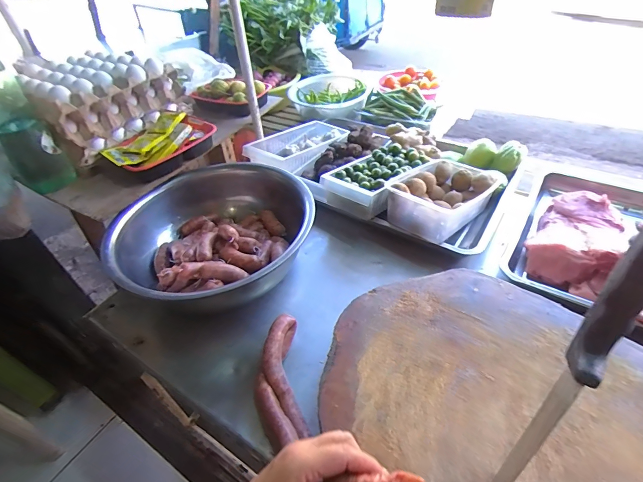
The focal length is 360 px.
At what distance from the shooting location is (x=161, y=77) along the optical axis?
806 mm

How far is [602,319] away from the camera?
24.1 cm

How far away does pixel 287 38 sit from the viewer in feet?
3.965

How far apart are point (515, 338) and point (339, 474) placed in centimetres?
31.6

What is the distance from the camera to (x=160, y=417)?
1281mm

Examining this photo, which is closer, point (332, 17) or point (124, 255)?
point (124, 255)

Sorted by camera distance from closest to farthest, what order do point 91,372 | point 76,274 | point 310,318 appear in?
1. point 310,318
2. point 91,372
3. point 76,274

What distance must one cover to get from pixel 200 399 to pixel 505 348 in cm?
46.1

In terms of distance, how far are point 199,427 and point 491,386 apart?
34.17 inches

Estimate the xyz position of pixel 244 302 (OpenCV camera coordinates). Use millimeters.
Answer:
(-135, 107, 619)

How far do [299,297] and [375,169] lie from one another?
320mm

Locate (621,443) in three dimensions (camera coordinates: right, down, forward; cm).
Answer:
(32.0, 21.6, 38.0)

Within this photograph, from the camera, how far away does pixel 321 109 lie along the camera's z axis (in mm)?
1113

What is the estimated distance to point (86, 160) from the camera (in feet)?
2.372

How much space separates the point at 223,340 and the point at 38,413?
1024 millimetres

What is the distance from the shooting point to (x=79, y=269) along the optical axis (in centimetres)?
185.8

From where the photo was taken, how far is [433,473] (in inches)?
14.54

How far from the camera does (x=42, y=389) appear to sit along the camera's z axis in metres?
1.165

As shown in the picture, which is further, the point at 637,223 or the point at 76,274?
the point at 76,274

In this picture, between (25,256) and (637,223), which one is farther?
(25,256)

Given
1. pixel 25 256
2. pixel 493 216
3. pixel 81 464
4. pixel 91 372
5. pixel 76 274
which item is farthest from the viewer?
pixel 76 274

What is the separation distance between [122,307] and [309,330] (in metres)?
0.371

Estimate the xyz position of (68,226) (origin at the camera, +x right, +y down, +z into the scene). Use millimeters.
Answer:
(-1451, -83, 2027)
